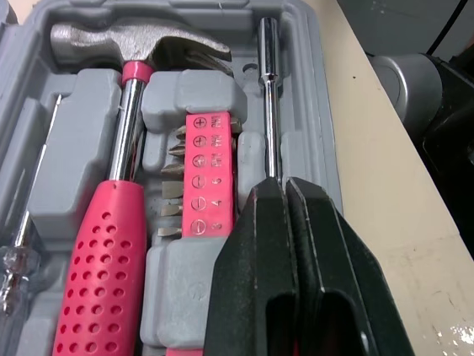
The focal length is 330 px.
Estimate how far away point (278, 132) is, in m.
0.121
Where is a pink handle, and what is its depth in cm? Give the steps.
Pixel: (95, 334)
Opposite edges: (65, 288), (140, 299)
Apparent size = sqrt((140 - 65)**2 + (299 - 288)**2) = 76 px
Physical size ~ 2.0 cm
Depth = focal length * physical size / apparent size = 330 * 2.0 / 76 = 8.7 cm
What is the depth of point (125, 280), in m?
0.093
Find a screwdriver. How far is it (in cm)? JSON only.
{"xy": [21, 260], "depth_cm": 9.8}
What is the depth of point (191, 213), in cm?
10.1
